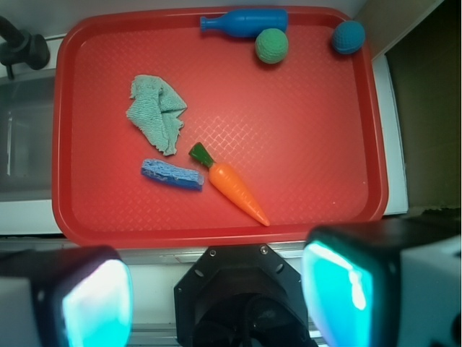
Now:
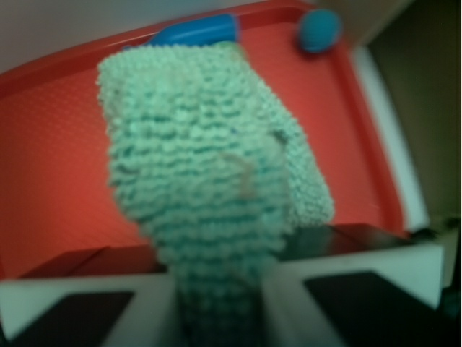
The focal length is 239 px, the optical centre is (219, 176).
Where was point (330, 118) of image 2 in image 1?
[343, 105]
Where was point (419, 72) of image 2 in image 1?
[420, 84]
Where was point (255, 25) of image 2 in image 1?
[302, 24]
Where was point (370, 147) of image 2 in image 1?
[368, 132]
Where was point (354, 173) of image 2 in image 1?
[351, 151]
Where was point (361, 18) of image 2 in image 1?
[383, 34]
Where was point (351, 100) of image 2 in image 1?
[363, 95]
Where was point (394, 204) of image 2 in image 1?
[377, 181]
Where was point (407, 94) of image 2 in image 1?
[409, 100]
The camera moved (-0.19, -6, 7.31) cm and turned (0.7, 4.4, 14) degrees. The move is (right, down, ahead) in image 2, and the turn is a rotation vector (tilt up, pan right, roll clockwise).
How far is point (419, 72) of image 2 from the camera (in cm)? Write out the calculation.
In image 1: (420, 84)
Lens distortion: too large to triangulate
Depth by eye ≈ 19.8 cm
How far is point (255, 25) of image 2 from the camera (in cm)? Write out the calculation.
In image 1: (302, 24)
Lens distortion: too large to triangulate
Depth by eye ≈ 22.8 cm
